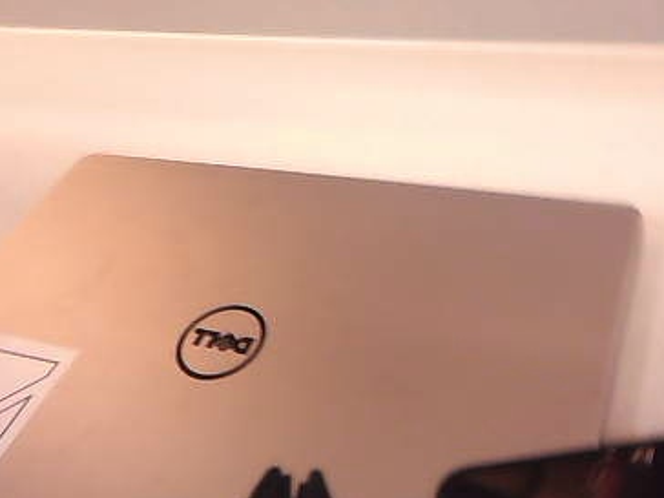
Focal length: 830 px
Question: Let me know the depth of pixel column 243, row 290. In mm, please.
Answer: It's 386 mm away.

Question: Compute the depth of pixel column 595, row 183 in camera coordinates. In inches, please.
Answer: 16.3 in or so.

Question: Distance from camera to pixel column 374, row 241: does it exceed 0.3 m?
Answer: yes

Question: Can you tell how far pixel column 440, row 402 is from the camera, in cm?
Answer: It's roughly 31.8 cm from the lens.

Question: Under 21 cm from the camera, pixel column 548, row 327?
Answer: no

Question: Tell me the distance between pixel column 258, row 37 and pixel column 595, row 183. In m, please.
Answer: 0.295 m

